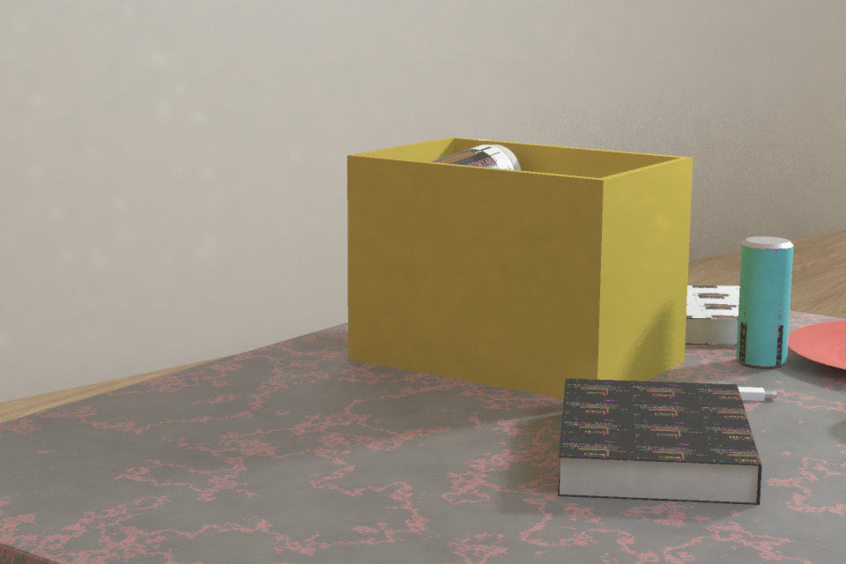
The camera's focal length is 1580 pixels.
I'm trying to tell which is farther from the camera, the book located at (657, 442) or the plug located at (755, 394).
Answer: The plug is more distant.
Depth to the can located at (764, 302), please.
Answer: 5 feet, roughly.
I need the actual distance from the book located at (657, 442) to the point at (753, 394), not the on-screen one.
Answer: That's roughly 1 foot.
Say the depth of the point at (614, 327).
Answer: Estimated at 5 feet.
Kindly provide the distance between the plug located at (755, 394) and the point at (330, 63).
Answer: Looks like 9 feet.
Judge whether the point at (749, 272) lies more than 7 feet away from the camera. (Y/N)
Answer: N
